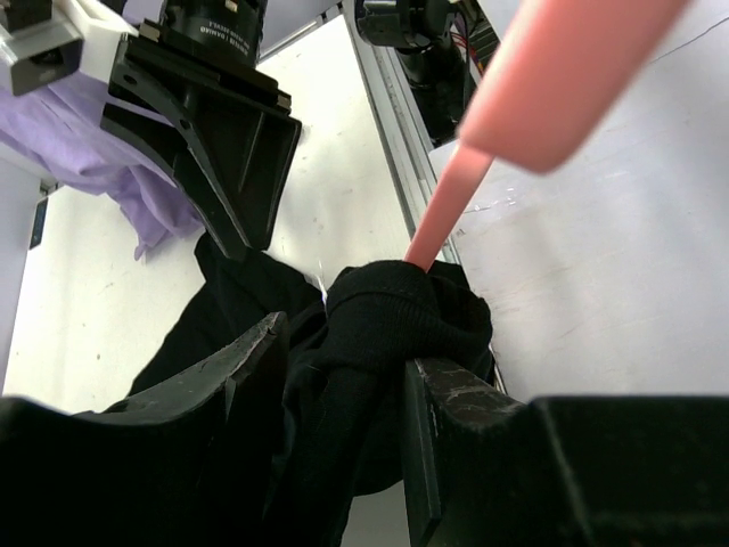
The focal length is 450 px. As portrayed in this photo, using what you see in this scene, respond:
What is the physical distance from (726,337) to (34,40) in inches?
19.10

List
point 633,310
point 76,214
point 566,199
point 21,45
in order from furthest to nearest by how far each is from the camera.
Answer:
point 76,214 → point 566,199 → point 633,310 → point 21,45

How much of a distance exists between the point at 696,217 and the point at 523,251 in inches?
5.53

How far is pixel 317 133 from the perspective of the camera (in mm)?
602

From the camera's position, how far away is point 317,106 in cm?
62.0

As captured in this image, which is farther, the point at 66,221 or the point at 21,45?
the point at 66,221

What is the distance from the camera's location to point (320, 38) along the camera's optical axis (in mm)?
673

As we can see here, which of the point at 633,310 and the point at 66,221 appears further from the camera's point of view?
the point at 66,221

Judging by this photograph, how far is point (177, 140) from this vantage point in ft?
0.931

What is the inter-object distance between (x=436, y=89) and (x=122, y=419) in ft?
1.836

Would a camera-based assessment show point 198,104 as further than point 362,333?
Yes

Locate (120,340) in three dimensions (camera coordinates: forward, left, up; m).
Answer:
(0.629, 0.334, -0.088)

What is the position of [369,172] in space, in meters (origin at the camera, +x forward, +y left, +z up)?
(0.539, -0.017, 0.127)

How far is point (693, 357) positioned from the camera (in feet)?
1.114

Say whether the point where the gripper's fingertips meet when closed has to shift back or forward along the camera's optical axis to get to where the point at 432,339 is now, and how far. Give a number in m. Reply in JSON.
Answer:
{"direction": "back", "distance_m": 0.026}

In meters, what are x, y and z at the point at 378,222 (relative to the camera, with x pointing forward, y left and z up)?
(0.508, -0.026, 0.062)

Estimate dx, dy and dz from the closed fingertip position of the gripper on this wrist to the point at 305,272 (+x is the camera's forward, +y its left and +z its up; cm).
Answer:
(37.7, 5.3, 2.2)

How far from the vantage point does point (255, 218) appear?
0.871 ft

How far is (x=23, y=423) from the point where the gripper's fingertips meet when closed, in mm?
117

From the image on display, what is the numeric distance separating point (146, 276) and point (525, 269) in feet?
1.713

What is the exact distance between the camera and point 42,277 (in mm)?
775

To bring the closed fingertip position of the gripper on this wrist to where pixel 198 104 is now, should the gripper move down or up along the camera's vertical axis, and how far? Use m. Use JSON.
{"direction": "up", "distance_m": 0.110}

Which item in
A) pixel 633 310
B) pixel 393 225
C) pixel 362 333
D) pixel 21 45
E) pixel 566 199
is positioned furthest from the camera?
pixel 393 225

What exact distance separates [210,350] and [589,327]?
41.4 cm

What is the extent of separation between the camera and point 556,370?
0.376 m

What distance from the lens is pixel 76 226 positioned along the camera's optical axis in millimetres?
784

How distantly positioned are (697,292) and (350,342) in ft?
1.184
